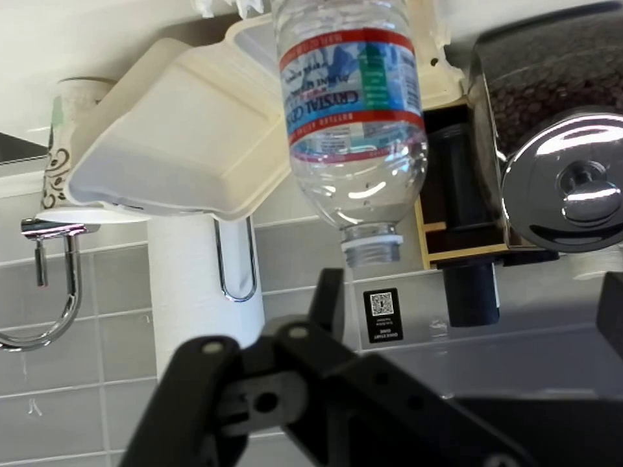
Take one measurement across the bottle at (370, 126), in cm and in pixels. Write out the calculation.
Actual size: about 5.9 cm
Endpoints: (288, 136), (422, 121)
Size in pixels = sqrt((422 - 288)^2 + (136 - 121)^2) = 135 px
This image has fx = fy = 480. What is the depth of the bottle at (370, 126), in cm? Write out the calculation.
Depth = focal length * actual size / size in pixels = 480 * 5.9 / 135 = 21.0 cm
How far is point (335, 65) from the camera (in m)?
0.196
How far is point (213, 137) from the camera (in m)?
0.464
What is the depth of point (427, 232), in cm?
57.2
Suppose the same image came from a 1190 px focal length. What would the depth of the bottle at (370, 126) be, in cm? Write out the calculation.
Depth = focal length * actual size / size in pixels = 1190 * 5.9 / 135 = 52.0 cm
